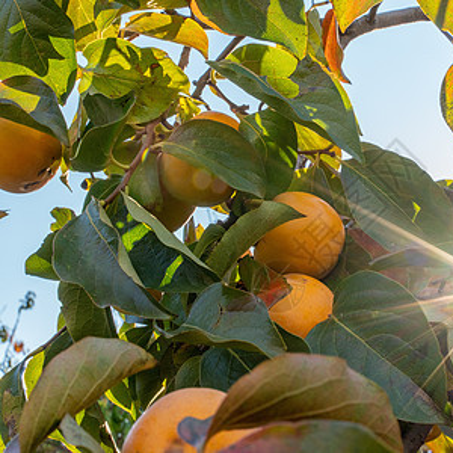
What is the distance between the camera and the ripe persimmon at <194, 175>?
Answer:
Approximately 74.4 centimeters.
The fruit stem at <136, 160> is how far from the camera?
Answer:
I'd say 74.1 centimeters.
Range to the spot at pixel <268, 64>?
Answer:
The spot at pixel <268, 64> sits about 78.8 centimeters away.
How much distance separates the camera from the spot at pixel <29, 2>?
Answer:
Close to 74.5 centimeters.
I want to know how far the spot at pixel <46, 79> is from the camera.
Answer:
76.2 centimeters from the camera.
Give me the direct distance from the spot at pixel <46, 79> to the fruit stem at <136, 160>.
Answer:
Around 9.7 centimeters.
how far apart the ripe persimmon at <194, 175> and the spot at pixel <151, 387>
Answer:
Approximately 15.4 centimeters.
